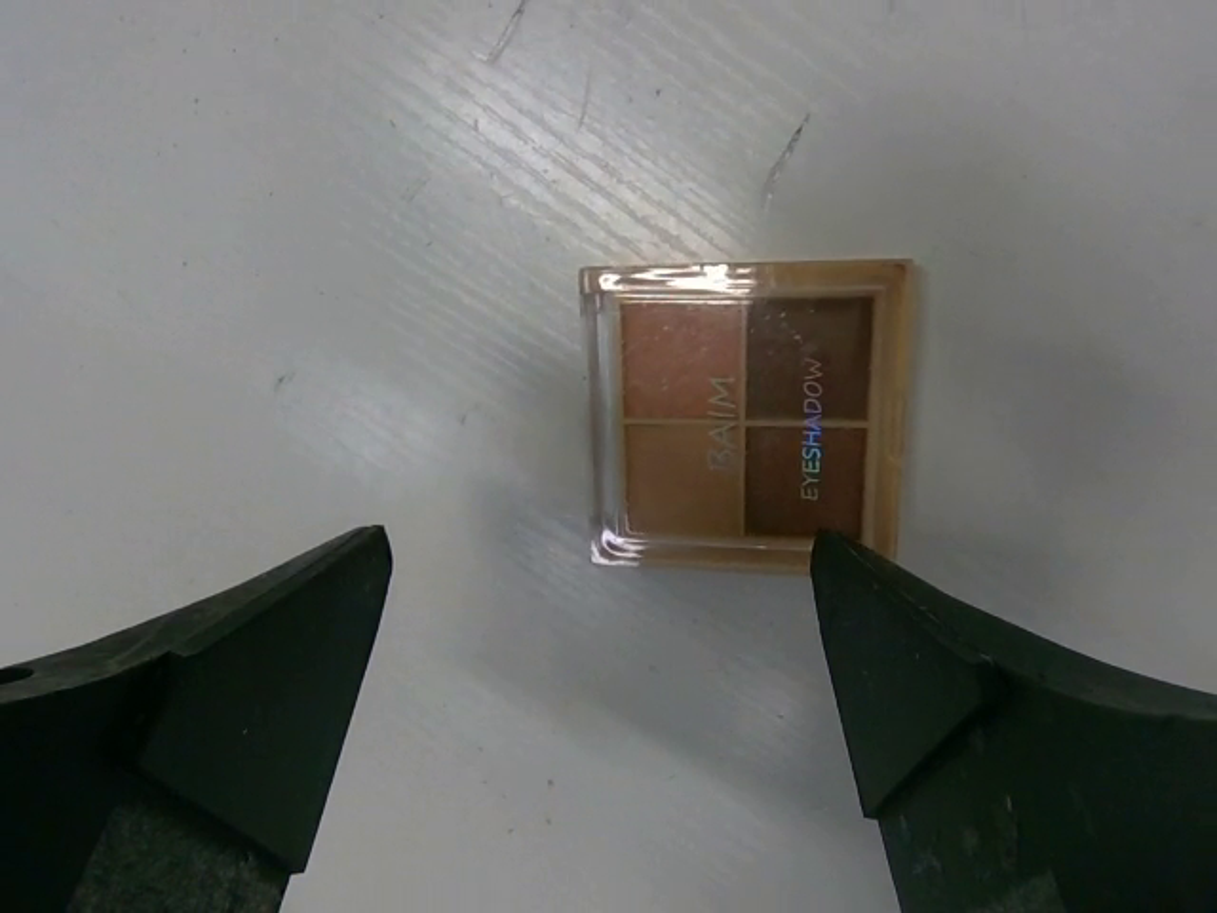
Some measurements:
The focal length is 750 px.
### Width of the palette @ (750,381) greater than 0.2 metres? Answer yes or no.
No.

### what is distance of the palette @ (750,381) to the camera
16.1 centimetres.

